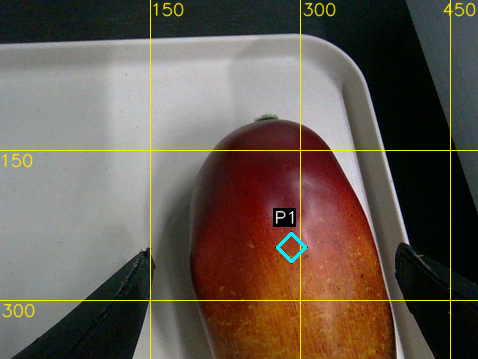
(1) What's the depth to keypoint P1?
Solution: 7.5 centimetres
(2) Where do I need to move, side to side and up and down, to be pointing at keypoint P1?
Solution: right by 0.3 centimetres, up by 1.9 centimetres
